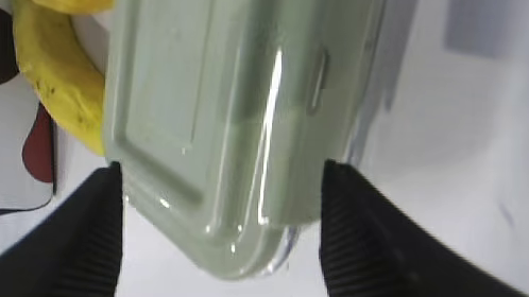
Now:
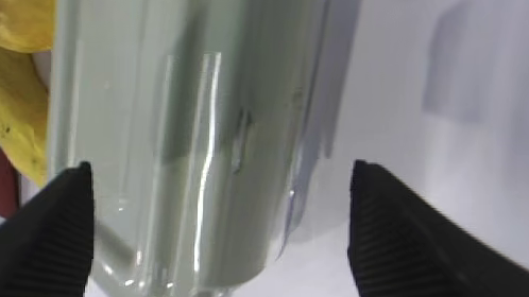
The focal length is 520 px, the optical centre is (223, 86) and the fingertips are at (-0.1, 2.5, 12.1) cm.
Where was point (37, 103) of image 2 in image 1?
[81, 64]
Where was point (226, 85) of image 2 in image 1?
[306, 28]
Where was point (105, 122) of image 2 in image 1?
[173, 72]
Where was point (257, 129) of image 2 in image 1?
[333, 74]
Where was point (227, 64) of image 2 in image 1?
[309, 5]
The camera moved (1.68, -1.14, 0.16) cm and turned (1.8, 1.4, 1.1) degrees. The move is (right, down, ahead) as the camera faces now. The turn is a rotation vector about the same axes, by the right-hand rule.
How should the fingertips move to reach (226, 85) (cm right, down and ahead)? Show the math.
Match in image 1: (306, 28)
Lens distortion: small
Corrected for the turn = (306, 28) rotated by (-1.8, -1.4, -1.1) degrees = (292, 43)
Disparity in x = 292 − 226 = 66 px
Pixels from centre = 292 − 223 = 69 px
Depth = (focal length × move right − pixels from centre × move ahead) / disparity = (520 × 1.68 − 69 × 0.16) / 66 = (873.6 − 11.04) / 66 = 862.56 / 66 = 13.1 cm
Right of the camera = (x − centre x) × depth / focal length = (226 − 223) × 13.1 / 520 = 0.1 cm
Down from the camera = (y − centre y) × depth / focal length = (85 − 86) × 13.1 / 520 = 0.0 cm
From the fingertips = (right, down, depth) − fingertips = (0.1, 0.0, 13.1) − (-0.1, 2.5, 12.1) = (0.2, -2.5, 1.0) cm
Between the fingers? no
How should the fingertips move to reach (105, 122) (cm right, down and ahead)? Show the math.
Match in image 1: (173, 72)
Lens distortion: small
Corrected for the turn = (173, 72) rotated by (-1.8, -1.4, -1.1) degrees = (160, 89)
Disparity in x = 160 − 105 = 55 px
Pixels from centre = 160 − 223 = -63 px
Depth = (focal length × move right − pixels from centre × move ahead) / disparity = (520 × 1.68 − (-63) × 0.16) / 55 = (873.6 − (-10.08)) / 55 = 883.68 / 55 = 16.1 cm
Right of the camera = (x − centre x) × depth / focal length = (105 − 223) × 16.1 / 520 = -3.7 cm
Down from the camera = (y − centre y) × depth / focal length = (122 − 86) × 16.1 / 520 = 1.1 cm
From the fingertips = (right, down, depth) − fingertips = (-3.7, 1.1, 16.1) − (-0.1, 2.5, 12.1) = (-3.6, -1.4, 4.0) cm
Between the fingers? no
